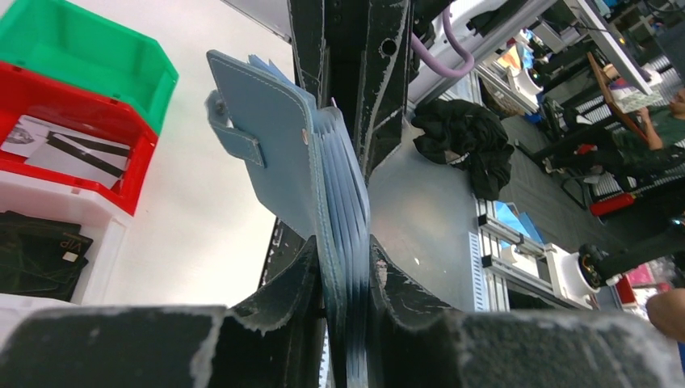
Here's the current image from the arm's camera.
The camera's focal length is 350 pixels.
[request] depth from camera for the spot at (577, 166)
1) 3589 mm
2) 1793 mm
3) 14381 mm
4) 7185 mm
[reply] 1
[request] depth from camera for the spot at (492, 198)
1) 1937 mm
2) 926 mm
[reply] 2
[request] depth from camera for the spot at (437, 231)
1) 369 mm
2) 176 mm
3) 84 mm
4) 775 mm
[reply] 4
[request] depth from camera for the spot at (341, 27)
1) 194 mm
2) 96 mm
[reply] 1
